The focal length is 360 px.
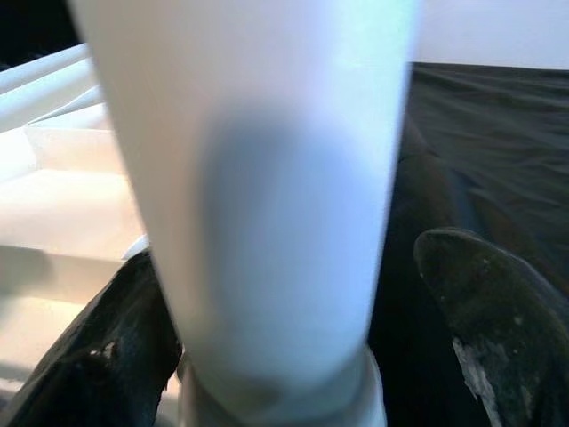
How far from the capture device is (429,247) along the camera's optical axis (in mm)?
97

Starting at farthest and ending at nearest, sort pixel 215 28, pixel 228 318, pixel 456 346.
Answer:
1. pixel 456 346
2. pixel 228 318
3. pixel 215 28

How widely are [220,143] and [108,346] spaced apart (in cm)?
4.3

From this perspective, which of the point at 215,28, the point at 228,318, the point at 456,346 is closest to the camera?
the point at 215,28

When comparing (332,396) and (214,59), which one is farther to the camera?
(332,396)

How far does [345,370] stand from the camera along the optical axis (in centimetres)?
6.5

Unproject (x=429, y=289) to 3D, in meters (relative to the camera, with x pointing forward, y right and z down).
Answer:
(0.094, 0.038, 0.021)

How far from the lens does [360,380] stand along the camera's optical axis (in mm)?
73

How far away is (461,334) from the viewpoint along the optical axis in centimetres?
7.8

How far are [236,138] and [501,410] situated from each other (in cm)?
7.1

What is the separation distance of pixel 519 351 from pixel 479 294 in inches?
0.51

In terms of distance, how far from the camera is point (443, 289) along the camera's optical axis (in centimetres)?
8.7

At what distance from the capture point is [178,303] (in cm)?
6.2

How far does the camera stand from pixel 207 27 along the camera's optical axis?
1.38 inches

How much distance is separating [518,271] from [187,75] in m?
0.07

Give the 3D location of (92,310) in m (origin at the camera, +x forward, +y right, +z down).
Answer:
(0.067, -0.036, 0.019)

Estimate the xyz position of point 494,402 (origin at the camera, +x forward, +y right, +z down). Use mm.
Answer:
(68, 40, 37)

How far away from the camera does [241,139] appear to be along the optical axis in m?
0.04

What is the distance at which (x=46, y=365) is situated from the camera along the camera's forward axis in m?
0.06

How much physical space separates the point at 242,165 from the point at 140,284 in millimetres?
40

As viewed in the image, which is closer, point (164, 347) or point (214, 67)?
point (214, 67)

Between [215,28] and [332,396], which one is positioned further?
[332,396]

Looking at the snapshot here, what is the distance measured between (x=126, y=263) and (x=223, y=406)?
0.04 m
